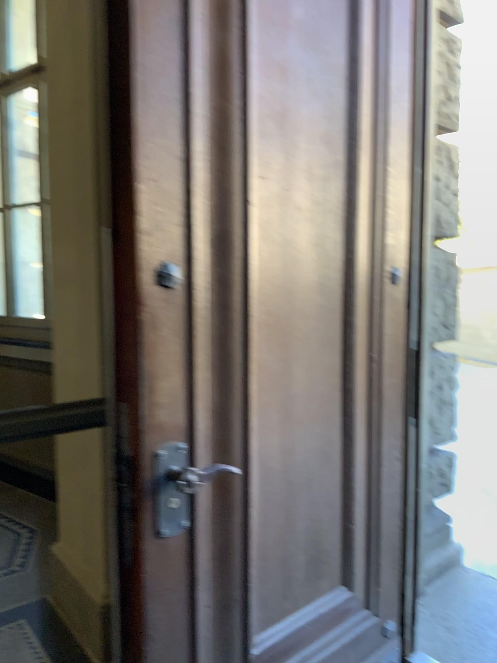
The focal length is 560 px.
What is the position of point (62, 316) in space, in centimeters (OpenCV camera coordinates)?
(-75, -5, 222)

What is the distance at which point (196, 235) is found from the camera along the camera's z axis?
1.33 metres

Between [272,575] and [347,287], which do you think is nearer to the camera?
[272,575]

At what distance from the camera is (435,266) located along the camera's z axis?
8.38 ft

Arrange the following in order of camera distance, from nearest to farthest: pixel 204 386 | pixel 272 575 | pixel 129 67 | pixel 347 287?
pixel 129 67 < pixel 204 386 < pixel 272 575 < pixel 347 287

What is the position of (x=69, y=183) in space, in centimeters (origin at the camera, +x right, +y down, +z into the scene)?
(-75, -60, 232)

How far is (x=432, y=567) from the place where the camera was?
268 cm

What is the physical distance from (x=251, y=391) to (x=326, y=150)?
0.75 metres

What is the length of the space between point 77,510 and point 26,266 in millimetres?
2538

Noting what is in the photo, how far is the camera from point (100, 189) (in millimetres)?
2072

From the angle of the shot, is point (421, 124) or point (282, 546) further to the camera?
point (421, 124)

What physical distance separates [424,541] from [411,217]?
161 cm

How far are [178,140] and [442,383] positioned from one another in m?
1.99

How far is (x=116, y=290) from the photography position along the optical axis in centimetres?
130

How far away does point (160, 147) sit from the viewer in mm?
1248

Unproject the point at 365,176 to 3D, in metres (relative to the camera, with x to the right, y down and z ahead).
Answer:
(0.37, -0.49, 1.76)

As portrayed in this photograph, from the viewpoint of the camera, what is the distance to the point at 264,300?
4.87 feet

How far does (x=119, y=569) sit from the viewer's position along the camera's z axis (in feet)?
4.33

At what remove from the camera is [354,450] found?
182 cm

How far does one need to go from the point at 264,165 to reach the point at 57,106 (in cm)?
133

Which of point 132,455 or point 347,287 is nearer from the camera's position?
point 132,455

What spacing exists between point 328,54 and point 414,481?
1.52m

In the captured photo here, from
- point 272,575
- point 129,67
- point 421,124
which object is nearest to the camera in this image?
point 129,67
